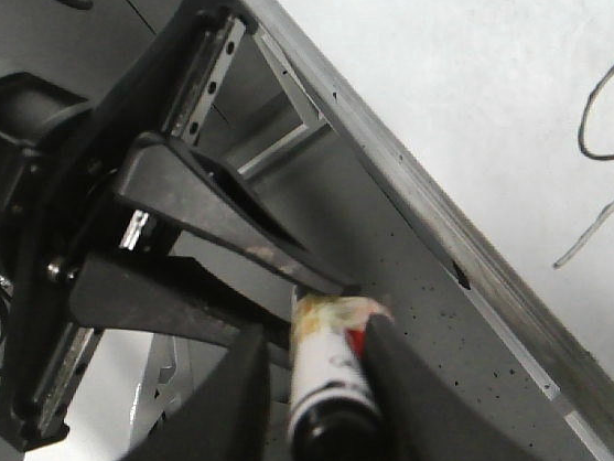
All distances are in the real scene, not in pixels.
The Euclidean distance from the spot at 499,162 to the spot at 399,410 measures 0.181 metres.
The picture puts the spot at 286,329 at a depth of 0.157 metres.
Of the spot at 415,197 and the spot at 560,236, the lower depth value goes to the spot at 560,236.
